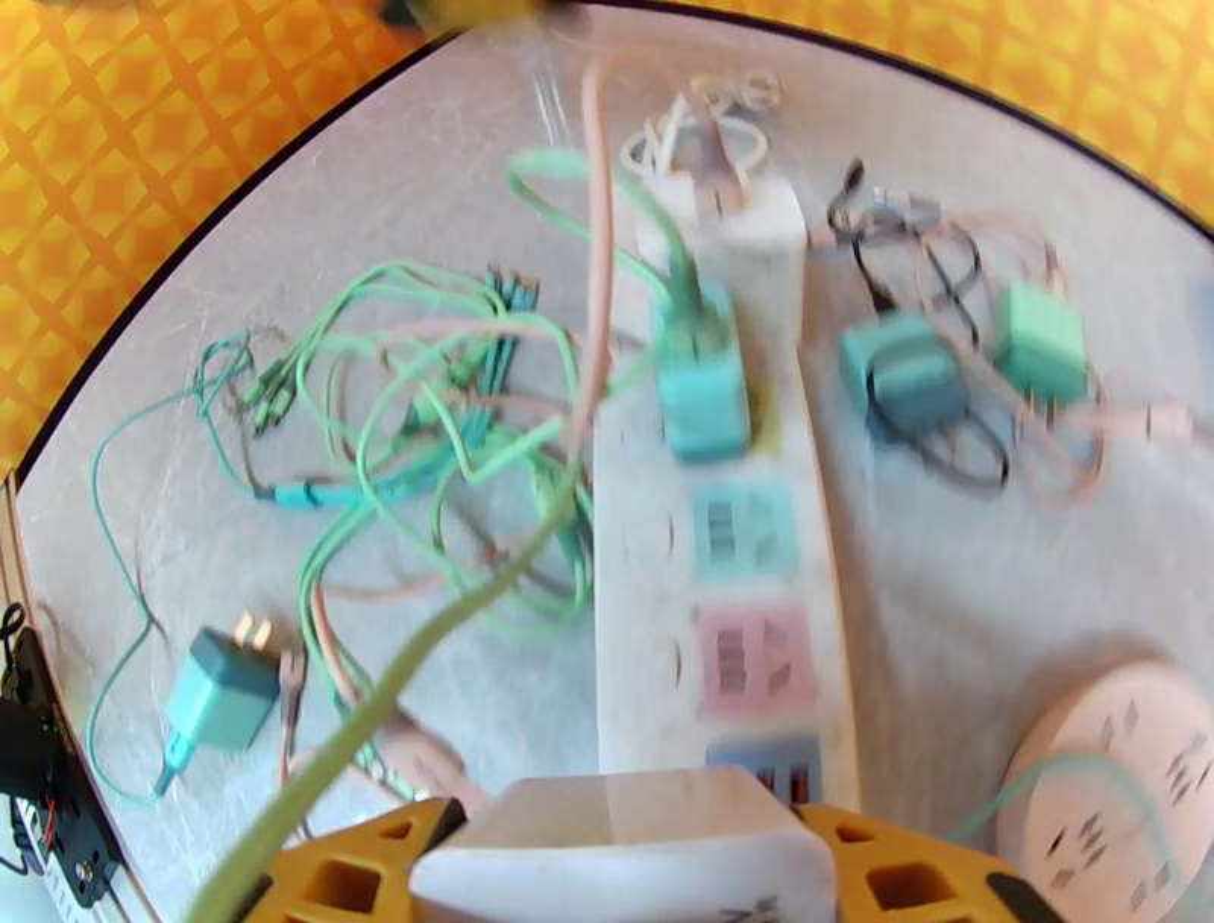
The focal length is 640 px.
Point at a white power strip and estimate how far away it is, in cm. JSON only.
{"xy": [718, 626], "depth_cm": 19.1}
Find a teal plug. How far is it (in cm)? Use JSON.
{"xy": [225, 689], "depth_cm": 20.1}
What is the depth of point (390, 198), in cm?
36.7
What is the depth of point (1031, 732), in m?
0.178
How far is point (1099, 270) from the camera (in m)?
0.260
